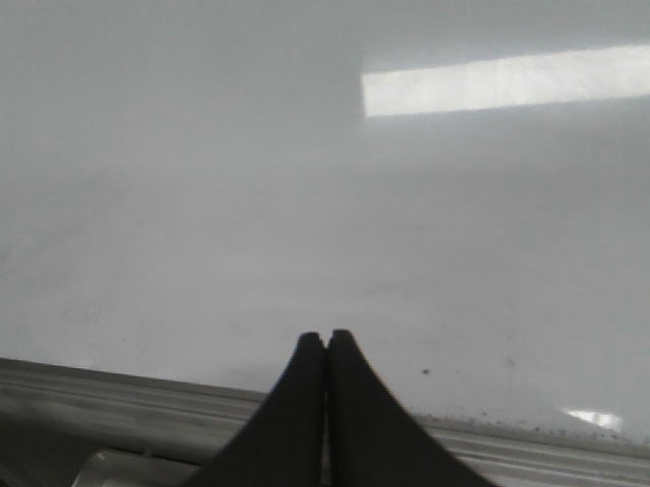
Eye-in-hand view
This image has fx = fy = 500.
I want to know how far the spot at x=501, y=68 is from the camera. 6.2 inches
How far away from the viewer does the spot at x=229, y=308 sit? 6.5 inches
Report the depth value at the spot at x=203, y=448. 5.9 inches
